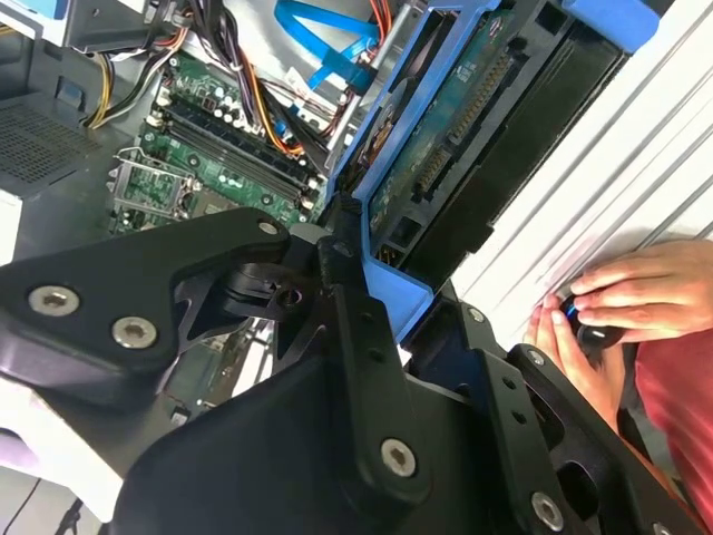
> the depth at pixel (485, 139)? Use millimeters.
107
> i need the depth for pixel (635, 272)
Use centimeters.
41.3
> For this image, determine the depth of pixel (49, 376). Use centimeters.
6.1
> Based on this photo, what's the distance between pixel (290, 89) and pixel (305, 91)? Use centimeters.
1.3
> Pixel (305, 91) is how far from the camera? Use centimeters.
32.8
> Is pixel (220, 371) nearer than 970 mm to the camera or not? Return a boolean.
True
